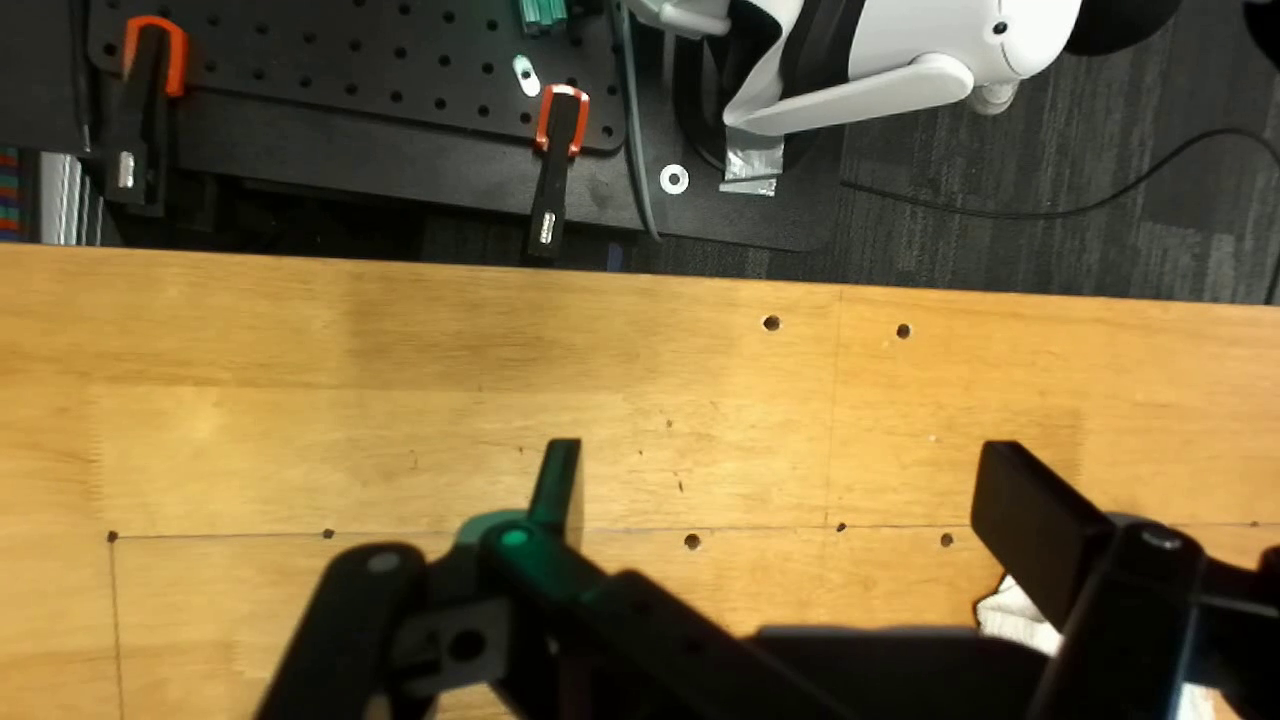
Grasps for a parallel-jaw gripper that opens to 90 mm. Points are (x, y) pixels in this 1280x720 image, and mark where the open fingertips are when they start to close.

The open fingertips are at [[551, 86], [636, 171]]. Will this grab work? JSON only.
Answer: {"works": false, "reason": "slips"}

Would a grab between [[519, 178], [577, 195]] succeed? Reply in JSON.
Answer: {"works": true}

